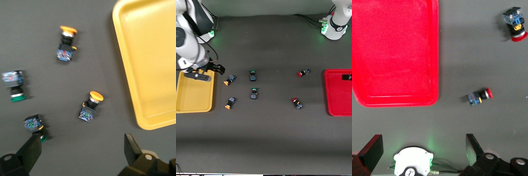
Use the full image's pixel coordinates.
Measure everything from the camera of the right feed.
sideways alignment to the red tray located at (389, 55) (cm; count right as positive) ... -11.8
sensor-to-red tray located at (389, 55) distance (cm) ... 40.5
the red tray located at (389, 55) up/down from approach axis (gripper frame) (cm; use signs: + is down) ... -13.9
